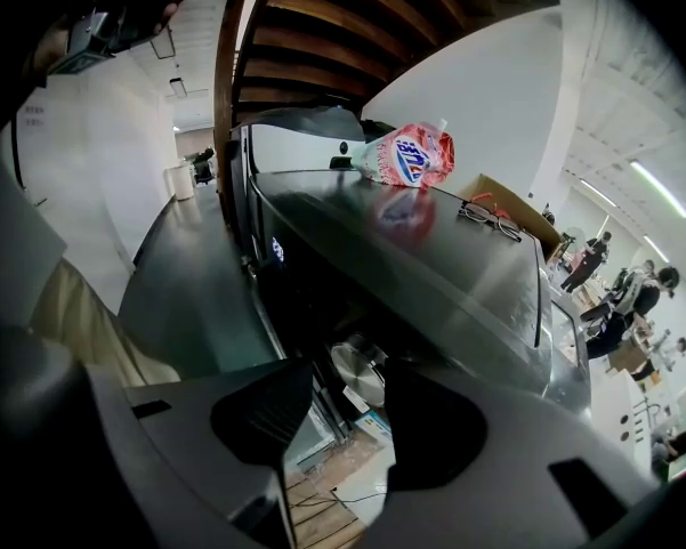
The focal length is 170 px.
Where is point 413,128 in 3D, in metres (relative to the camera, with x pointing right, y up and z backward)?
(0.177, 0.373, -0.342)

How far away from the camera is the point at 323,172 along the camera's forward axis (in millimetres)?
430

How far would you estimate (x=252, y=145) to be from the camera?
577 mm

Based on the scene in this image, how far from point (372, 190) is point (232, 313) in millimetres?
1154

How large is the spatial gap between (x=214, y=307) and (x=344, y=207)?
50.20 inches

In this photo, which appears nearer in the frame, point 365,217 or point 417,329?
point 417,329

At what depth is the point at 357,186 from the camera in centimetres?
34.2

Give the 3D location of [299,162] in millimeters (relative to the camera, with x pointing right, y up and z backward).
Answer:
(-163, 419, -571)

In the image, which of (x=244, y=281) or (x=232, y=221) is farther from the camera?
(x=232, y=221)

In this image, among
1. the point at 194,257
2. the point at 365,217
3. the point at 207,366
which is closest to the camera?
the point at 365,217

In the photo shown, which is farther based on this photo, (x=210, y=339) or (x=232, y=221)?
(x=232, y=221)

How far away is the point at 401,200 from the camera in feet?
0.833

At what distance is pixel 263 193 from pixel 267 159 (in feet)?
1.589

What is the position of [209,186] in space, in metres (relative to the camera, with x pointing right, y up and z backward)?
(-3.683, 2.427, -3.772)

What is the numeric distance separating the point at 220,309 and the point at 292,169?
1.024 m

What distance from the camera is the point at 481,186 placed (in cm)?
69.7

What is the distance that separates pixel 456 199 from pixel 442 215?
28.9 centimetres

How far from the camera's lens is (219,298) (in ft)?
3.644

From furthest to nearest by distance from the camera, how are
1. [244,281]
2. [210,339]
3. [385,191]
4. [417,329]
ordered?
[244,281]
[210,339]
[385,191]
[417,329]

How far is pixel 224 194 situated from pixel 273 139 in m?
1.256

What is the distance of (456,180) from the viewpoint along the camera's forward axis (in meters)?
1.050

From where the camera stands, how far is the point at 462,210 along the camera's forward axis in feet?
1.001

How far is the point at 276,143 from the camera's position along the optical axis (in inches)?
20.72
